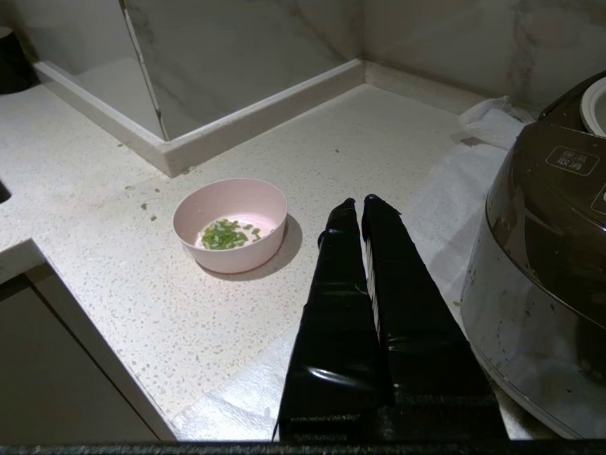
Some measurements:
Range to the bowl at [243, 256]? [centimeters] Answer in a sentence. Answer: Its depth is about 39.6 centimetres.
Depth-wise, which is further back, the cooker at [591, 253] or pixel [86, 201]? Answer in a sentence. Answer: That would be pixel [86, 201].
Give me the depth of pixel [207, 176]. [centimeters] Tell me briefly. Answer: Estimated at 56.0 centimetres.
